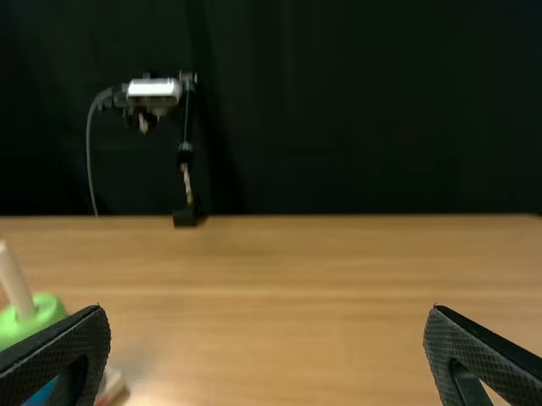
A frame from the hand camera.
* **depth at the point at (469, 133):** 27.0 inches
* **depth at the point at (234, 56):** 27.3 inches
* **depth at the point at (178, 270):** 20.9 inches
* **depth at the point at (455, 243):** 22.2 inches
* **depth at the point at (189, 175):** 26.5 inches
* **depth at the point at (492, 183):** 28.4 inches
